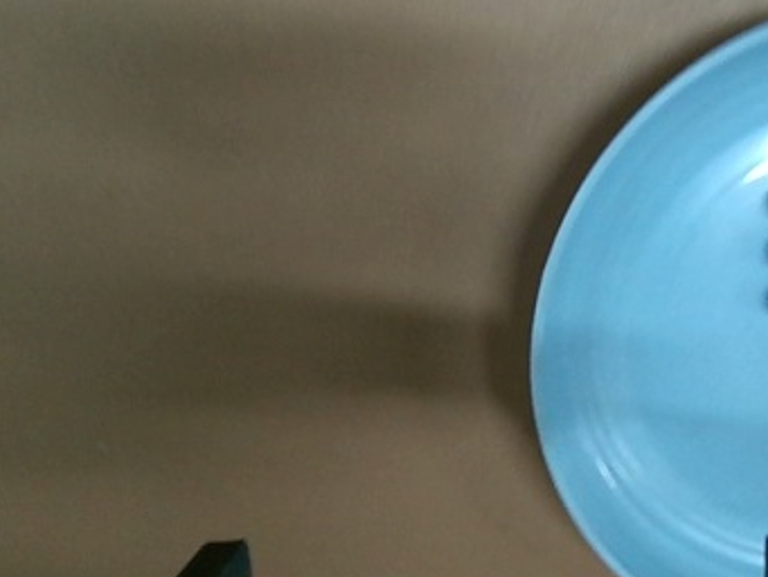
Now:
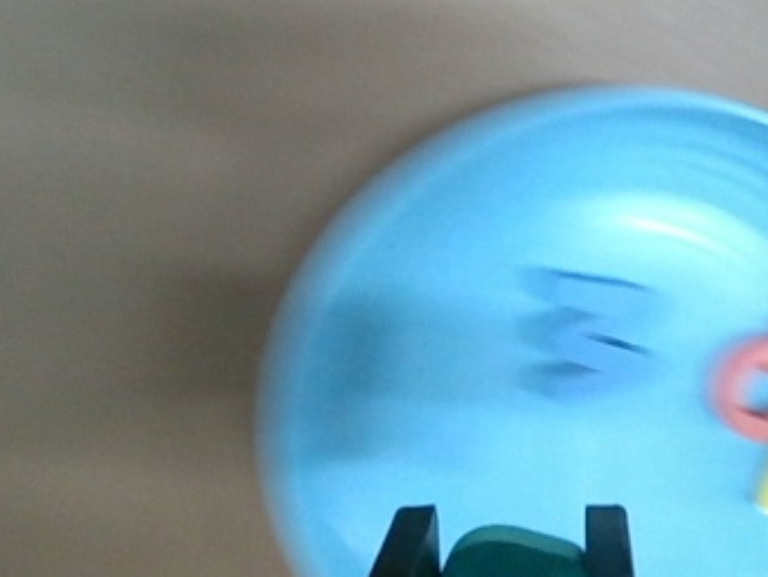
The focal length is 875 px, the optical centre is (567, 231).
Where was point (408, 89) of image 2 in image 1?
[639, 16]
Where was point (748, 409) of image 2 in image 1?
out of view
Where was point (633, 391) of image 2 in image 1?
out of view
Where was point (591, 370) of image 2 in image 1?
out of view
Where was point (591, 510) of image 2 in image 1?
on the gripper
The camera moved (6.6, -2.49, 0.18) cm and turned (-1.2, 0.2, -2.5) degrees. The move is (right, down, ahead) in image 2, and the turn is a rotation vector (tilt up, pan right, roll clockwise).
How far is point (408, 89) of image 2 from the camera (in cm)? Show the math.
In image 1: (639, 16)
Lens distortion: small
With the camera's turn undone = (639, 16) rotated by (1.2, -0.2, 2.5) degrees = (646, 0)
Parallax in x = 646 − 408 = 238 px
Pixels from centre = 646 − 567 = 79 px
Depth = (focal length × move right − pixels from centre × move ahead) ÷ parallax = (875 × 6.6 − 79 × 0.18) ÷ 238 = (5775 − 14.22) ÷ 238 = 5760.78 ÷ 238 = 24.2 cm
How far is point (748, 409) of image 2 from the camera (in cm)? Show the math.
In image 1: out of view, so can't triangulate
Depth by eye ≈ 26.5 cm
